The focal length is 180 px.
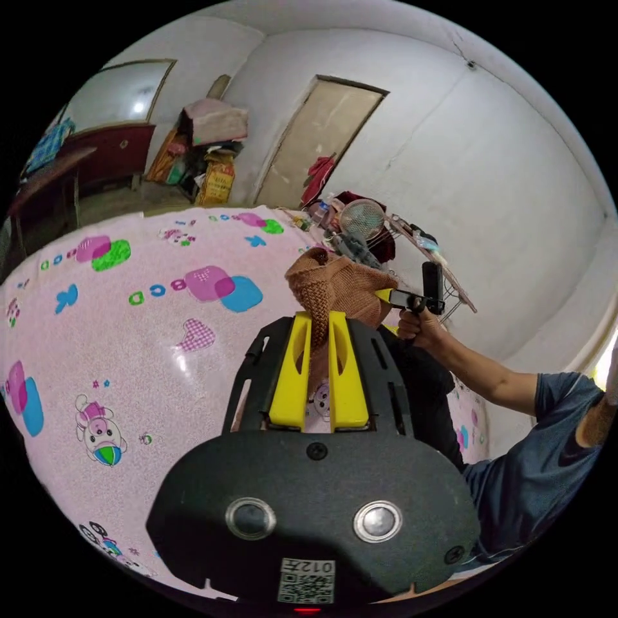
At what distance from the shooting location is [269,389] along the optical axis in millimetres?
71

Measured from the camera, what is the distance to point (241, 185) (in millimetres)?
2292

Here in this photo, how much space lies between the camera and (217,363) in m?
0.413

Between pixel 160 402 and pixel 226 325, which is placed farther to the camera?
pixel 226 325

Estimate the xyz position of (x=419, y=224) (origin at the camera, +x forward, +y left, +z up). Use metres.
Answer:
(1.359, -0.977, 0.803)

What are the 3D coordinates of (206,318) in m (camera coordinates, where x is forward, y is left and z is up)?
(0.467, 0.302, -0.018)

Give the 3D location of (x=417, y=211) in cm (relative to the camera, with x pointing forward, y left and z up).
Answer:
(132.0, -95.4, 91.4)

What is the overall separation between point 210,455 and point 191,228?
867 mm

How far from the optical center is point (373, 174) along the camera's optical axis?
138.6 cm

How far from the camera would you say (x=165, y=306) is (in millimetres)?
410

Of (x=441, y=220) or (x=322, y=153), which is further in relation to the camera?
(x=322, y=153)

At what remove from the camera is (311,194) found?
5.848ft

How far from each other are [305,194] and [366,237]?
1.260m

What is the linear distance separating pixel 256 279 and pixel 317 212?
36.08 inches

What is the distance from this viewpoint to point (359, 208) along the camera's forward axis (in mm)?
1017

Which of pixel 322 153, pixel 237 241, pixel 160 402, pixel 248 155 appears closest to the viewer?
pixel 160 402

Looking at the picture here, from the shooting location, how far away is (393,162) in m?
1.227

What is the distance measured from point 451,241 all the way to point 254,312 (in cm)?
170.7

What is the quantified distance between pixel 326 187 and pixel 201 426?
219.4cm

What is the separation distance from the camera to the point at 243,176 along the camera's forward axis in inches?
86.78

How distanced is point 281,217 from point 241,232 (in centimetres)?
40.2

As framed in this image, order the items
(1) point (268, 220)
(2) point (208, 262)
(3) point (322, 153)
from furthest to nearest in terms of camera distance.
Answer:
1. (3) point (322, 153)
2. (1) point (268, 220)
3. (2) point (208, 262)
